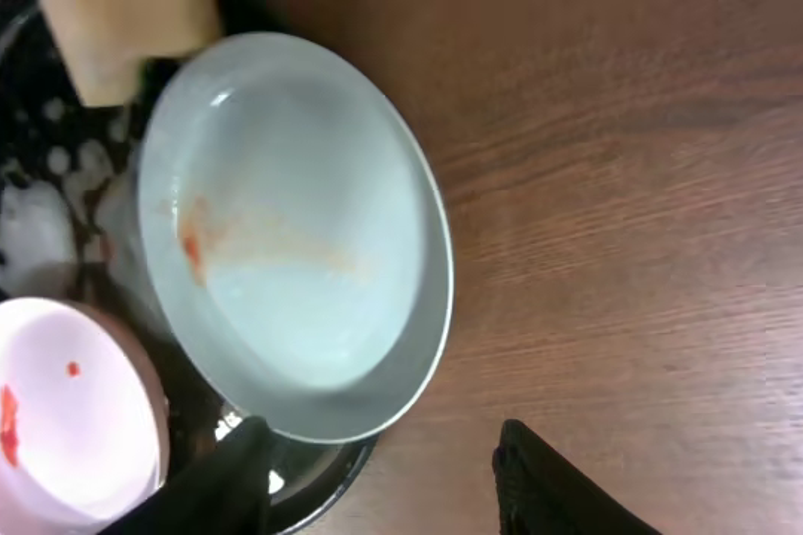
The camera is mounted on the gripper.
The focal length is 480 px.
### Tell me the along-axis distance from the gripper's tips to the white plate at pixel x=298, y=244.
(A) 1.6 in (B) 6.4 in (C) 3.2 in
B

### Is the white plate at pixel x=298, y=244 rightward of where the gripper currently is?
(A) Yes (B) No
B

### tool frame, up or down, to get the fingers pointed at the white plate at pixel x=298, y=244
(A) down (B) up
A

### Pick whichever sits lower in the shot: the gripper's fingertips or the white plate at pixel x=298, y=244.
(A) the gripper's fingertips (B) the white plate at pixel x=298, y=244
A

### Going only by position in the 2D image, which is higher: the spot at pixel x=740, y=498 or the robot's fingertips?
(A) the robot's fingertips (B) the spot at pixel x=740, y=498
A

